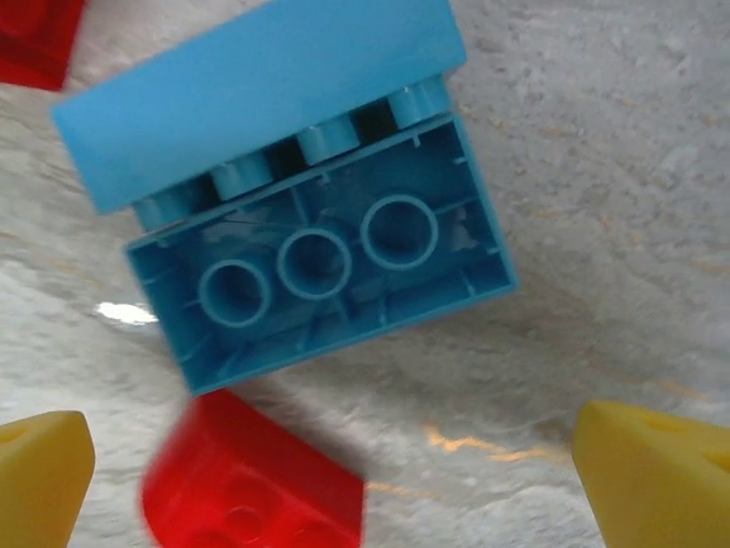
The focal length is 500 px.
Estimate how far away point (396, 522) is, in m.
0.122
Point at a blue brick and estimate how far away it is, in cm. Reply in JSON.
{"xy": [380, 241], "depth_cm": 9.2}
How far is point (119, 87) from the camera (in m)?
0.077
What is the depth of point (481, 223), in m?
0.087
